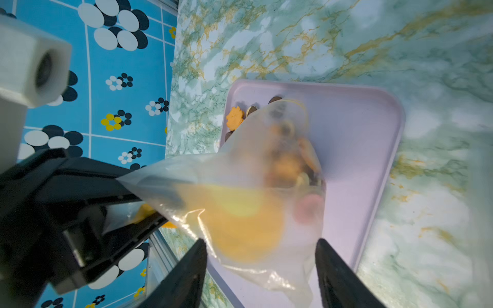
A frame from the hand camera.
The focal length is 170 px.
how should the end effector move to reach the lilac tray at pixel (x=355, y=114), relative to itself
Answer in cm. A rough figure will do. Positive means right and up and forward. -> [11, 3, 13]
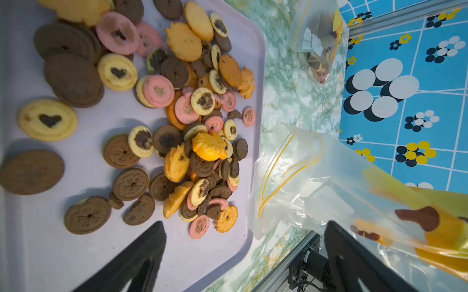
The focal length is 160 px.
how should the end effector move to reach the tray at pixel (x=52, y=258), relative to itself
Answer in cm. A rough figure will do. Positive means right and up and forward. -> [-16, -6, 2]
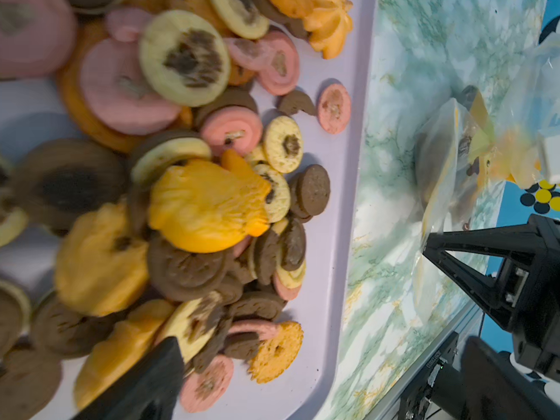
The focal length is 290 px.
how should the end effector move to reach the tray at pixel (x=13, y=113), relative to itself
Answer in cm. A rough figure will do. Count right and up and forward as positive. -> [-10, 7, 3]
